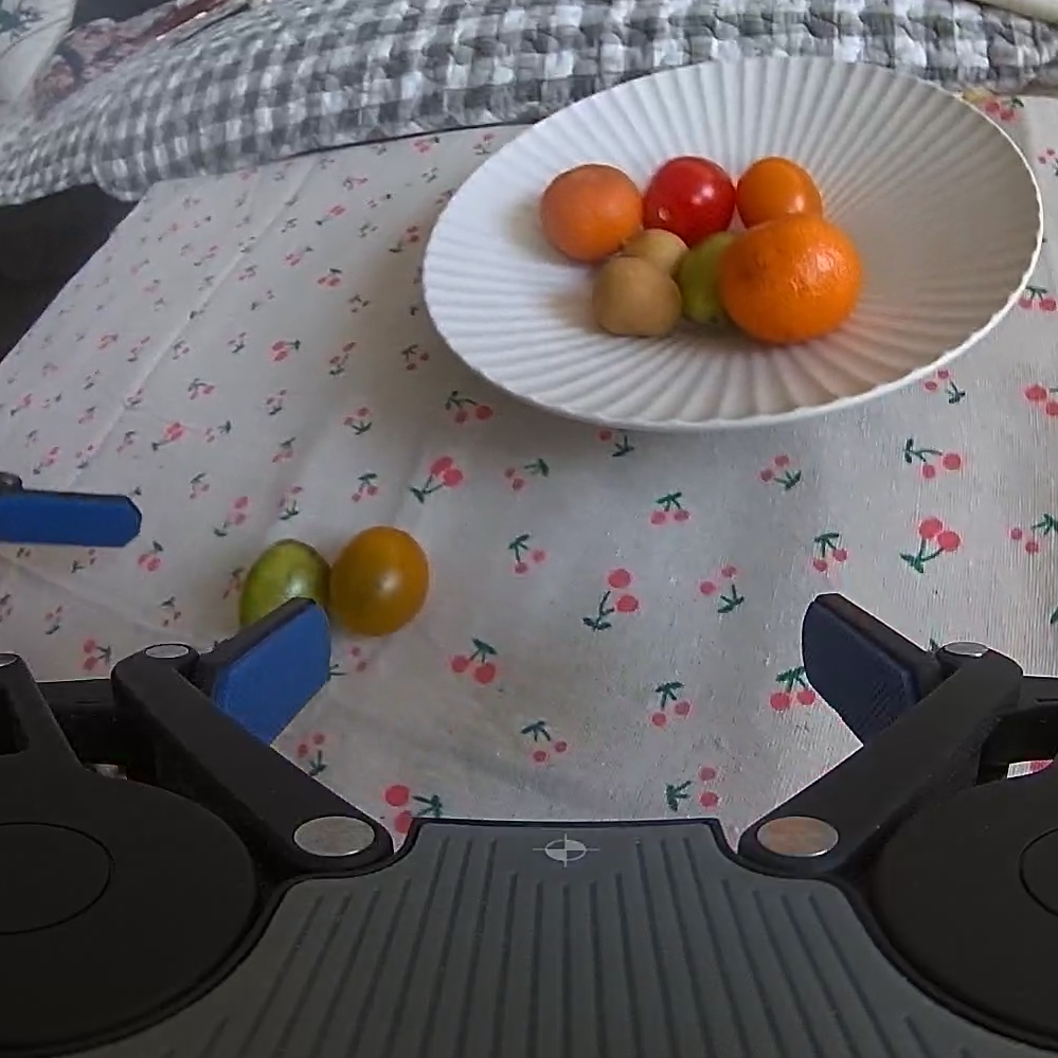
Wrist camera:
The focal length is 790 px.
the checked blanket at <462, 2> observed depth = 43 centimeters
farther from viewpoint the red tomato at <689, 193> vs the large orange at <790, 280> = The red tomato
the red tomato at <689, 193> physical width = 3 centimeters
